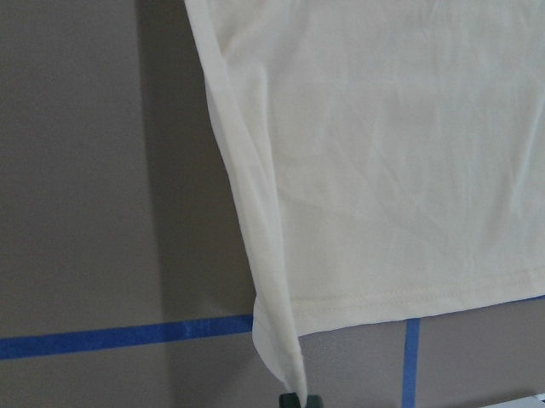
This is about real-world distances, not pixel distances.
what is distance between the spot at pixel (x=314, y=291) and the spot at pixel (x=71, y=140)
14.5 cm
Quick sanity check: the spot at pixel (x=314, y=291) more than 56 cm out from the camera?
no
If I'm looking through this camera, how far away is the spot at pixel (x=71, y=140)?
17.8 cm
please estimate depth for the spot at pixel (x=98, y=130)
18.1 cm
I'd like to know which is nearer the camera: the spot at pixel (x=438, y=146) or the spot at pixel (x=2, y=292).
the spot at pixel (x=2, y=292)
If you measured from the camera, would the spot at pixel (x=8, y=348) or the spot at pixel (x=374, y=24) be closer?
the spot at pixel (x=8, y=348)
